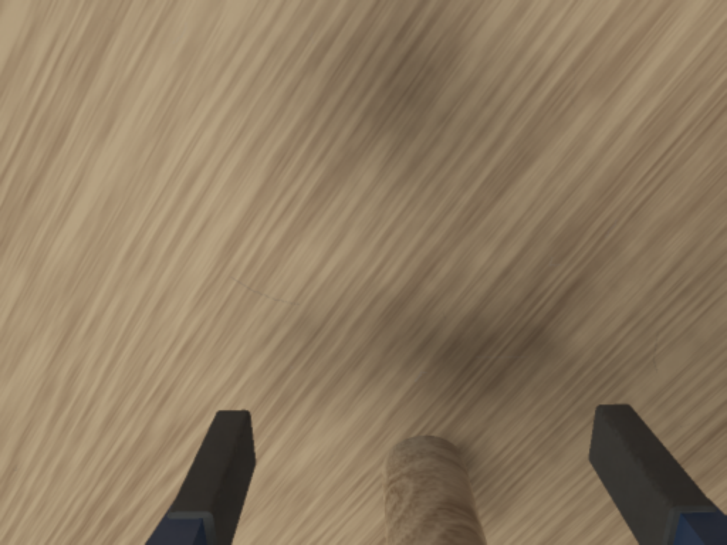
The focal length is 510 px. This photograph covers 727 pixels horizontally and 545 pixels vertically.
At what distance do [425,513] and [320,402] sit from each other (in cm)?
5.1

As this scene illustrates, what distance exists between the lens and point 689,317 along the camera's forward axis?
170 mm

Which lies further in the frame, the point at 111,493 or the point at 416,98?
the point at 111,493

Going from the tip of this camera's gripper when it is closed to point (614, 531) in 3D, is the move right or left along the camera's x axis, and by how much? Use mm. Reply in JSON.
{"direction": "right", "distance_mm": 87}

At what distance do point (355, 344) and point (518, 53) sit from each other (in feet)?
0.333

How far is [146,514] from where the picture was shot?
0.199 m

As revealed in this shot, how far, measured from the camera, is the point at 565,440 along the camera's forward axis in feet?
0.615

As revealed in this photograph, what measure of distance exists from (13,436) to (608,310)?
0.700ft

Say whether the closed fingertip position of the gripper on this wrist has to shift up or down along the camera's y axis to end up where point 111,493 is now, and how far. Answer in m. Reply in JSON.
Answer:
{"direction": "down", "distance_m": 0.048}

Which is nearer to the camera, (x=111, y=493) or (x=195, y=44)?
(x=195, y=44)

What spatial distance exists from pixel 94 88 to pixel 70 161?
23 mm

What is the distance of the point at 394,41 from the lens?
141 millimetres

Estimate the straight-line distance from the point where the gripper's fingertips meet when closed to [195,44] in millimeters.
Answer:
118

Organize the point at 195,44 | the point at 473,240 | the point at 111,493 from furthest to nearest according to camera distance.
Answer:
the point at 111,493
the point at 473,240
the point at 195,44

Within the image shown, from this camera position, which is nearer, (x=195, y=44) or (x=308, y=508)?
(x=195, y=44)

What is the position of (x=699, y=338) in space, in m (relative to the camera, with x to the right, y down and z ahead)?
(0.113, 0.022, 0.173)

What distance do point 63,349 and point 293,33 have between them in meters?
0.127

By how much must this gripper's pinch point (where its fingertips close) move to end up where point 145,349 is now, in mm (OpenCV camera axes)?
(-86, -9, 62)

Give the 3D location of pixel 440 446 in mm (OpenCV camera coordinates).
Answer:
(27, 62, 182)

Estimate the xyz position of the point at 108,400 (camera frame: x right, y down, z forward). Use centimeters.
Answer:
(-9.0, 4.5, 18.0)

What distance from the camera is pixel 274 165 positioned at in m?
0.152

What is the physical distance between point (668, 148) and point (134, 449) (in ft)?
0.671

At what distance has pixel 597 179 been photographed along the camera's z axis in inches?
6.07

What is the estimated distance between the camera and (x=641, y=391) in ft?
0.592

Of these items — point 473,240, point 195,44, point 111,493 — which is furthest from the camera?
point 111,493

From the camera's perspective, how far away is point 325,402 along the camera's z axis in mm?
181

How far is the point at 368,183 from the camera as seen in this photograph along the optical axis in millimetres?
154
